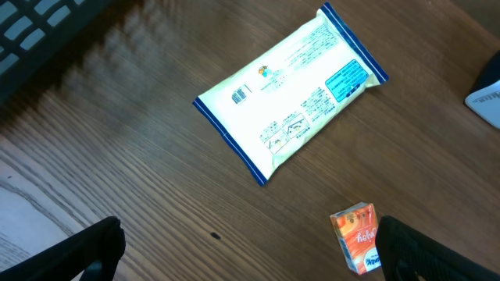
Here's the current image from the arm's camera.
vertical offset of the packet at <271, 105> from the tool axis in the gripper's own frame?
down 3.0cm

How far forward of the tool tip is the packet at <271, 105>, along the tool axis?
24.2cm

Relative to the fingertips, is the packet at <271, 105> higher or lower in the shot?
higher

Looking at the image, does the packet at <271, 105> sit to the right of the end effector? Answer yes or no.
yes

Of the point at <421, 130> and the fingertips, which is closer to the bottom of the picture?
the fingertips

